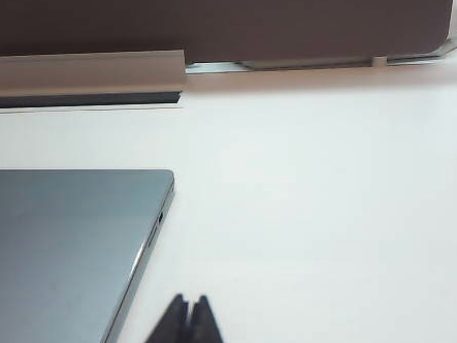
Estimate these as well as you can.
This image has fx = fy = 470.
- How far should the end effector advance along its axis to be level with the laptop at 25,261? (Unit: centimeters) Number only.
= 18.2
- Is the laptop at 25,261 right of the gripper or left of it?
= left
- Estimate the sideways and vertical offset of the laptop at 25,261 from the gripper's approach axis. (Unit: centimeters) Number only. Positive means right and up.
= [-15.1, -18.3]
